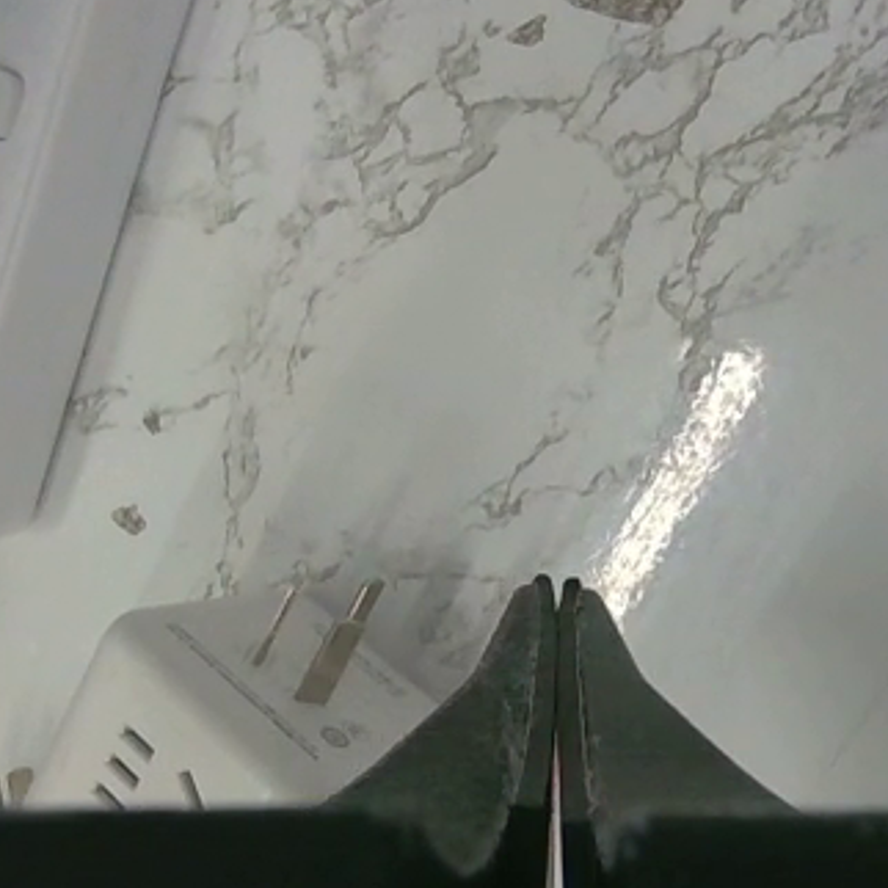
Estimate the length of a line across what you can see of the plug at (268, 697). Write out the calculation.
Physical size: about 6.5 cm
Edge pixels: (66, 713), (415, 687)
Size in pixels = sqrt((415 - 66)^2 + (713 - 687)^2) = 350 px
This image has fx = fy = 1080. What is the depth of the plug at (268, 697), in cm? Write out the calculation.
Depth = focal length * physical size / size in pixels = 1080 * 6.5 / 350 = 20.1 cm
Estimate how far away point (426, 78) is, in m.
0.23
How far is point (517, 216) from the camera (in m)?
0.22
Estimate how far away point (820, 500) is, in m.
0.20
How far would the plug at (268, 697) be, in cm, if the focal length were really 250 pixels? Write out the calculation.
Depth = focal length * physical size / size in pixels = 250 * 6.5 / 350 = 4.6 cm
